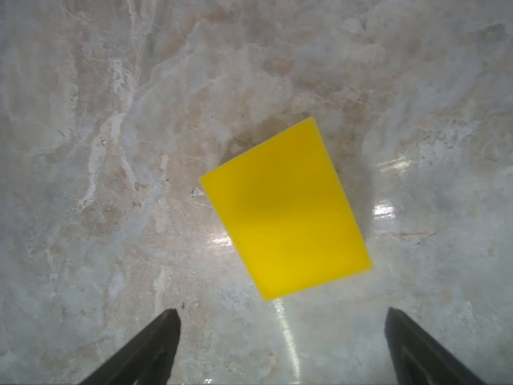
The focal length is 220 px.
To center the bright yellow sponge at 286,211 on the gripper's axis, what sideways and vertical motion is required? A rough figure will do.
Centering the claw on the bright yellow sponge at 286,211 means moving it 0 inches to the right and 1 inch up.
